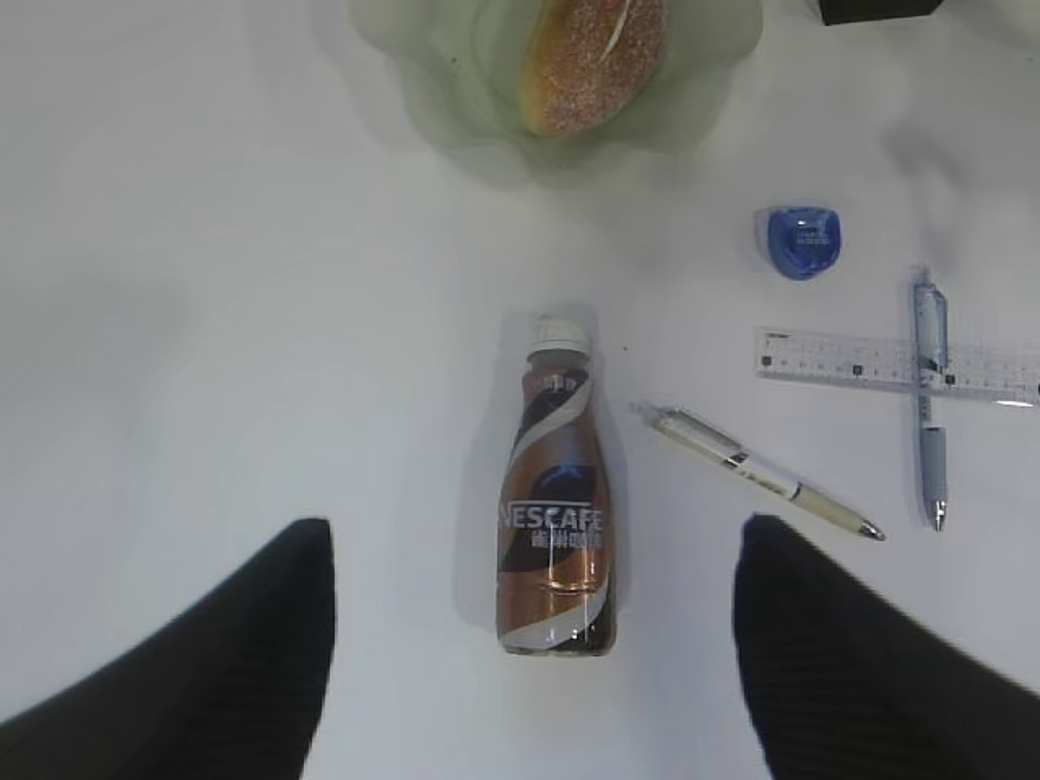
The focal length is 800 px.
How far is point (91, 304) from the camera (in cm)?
43.4
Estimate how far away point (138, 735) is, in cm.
6.7
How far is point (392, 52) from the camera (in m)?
0.466
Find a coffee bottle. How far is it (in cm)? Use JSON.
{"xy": [556, 506], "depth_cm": 37.5}
